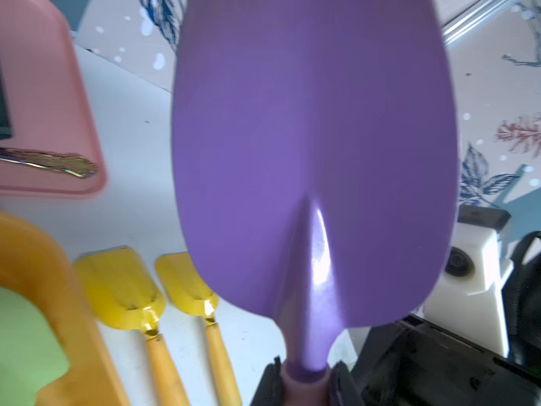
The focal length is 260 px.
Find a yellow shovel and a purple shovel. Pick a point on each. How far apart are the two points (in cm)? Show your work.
Yellow shovel: at (127, 299), depth: about 25.8 cm
Purple shovel: at (315, 130), depth: about 5.3 cm
Gap in the image plane: about 20.0 cm
Depth gap = 25.8 - 5.3 = 20.5 cm
Total distance = sqrt(gap in the image plane^2 + depth gap^2) = sqrt(20.0^2 + 20.5^2) = 28.6 cm
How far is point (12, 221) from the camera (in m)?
0.18
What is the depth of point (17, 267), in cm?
20.2
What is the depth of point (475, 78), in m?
0.64
